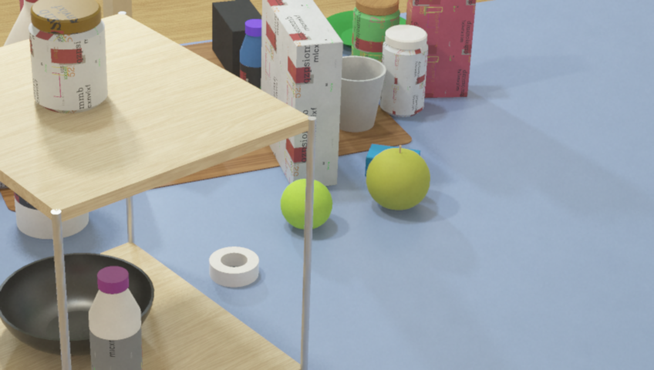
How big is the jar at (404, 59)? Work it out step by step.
Physical span ≈ 13.0 cm
Edge pixels: (401, 116), (406, 25)
Span in the image = √((406 − 401)² + (116 − 25)²) = 91 px
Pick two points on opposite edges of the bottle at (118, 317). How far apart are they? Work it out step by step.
Physical span ≈ 5.0 cm
Edge pixels: (88, 319), (140, 317)
Span in the image = √((140 − 88)² + (319 − 317)²) = 52 px
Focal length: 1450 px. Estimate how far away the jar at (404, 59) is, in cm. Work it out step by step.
Depth = focal length × physical span / span in the image = 1450 × 13.0 / 91 = 207.1 cm
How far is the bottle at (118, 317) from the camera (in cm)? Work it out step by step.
Depth = focal length × physical span / span in the image = 1450 × 5.0 / 52 = 139.4 cm
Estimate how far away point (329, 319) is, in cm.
163.1
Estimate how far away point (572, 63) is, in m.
2.256
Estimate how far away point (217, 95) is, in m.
1.423
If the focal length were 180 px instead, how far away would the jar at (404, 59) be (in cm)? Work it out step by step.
Depth = focal length × physical span / span in the image = 180 × 13.0 / 91 = 25.7 cm
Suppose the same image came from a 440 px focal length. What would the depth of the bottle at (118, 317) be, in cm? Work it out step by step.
Depth = focal length × physical span / span in the image = 440 × 5.0 / 52 = 42.3 cm
